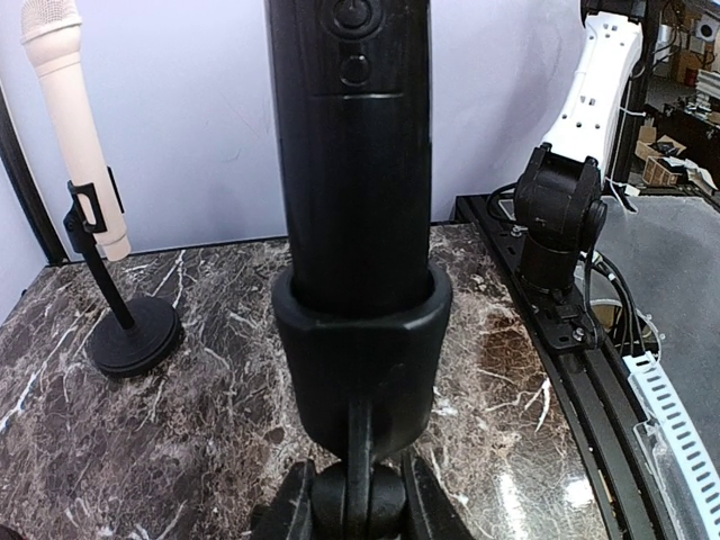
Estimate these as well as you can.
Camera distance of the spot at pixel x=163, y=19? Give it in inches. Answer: 15.4 inches
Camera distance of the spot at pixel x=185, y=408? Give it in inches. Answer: 12.3 inches
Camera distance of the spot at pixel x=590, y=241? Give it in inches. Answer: 12.0 inches
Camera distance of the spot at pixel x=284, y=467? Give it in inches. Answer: 10.5 inches
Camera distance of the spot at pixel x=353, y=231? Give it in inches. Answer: 2.8 inches
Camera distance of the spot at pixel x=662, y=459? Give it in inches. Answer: 8.5 inches
